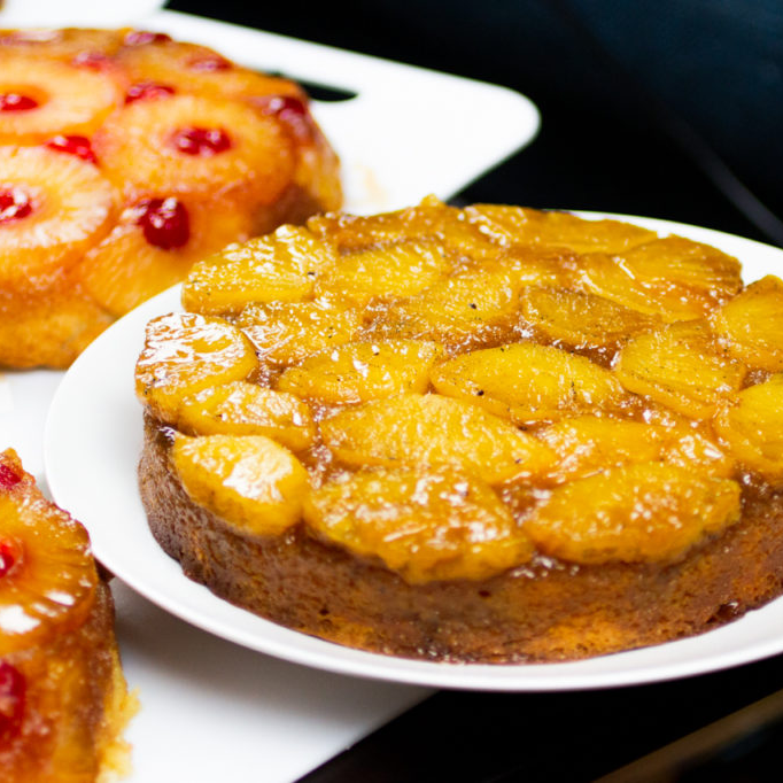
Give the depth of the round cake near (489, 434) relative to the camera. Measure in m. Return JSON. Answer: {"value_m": 0.614}
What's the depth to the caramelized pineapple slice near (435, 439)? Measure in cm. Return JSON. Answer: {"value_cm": 61.0}
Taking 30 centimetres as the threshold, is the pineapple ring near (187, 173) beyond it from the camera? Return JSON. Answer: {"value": true}
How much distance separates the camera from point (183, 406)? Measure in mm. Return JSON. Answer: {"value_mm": 631}
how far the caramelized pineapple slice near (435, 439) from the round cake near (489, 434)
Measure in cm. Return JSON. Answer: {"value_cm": 1.6}
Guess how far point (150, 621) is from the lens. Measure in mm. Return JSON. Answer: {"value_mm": 638}
